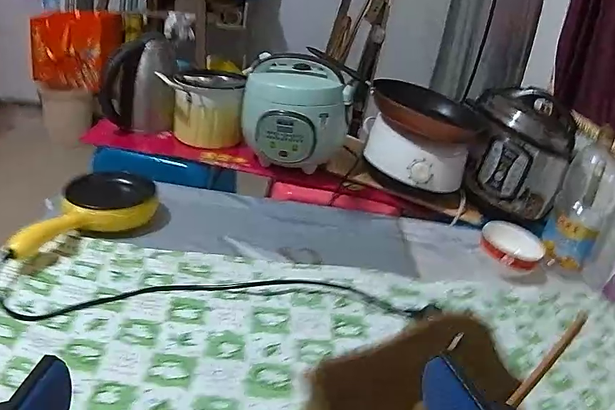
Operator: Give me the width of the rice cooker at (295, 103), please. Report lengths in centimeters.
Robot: 20.7
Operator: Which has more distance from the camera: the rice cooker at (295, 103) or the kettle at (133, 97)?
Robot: kettle
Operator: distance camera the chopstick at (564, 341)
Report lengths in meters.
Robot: 0.217
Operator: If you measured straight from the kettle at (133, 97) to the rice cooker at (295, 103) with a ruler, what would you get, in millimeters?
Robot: 380
